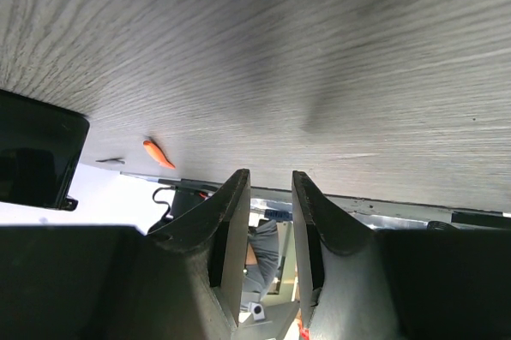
From the tips of the fingers, how far is it to the tray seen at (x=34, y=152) (mm)? Just the number. -> 123
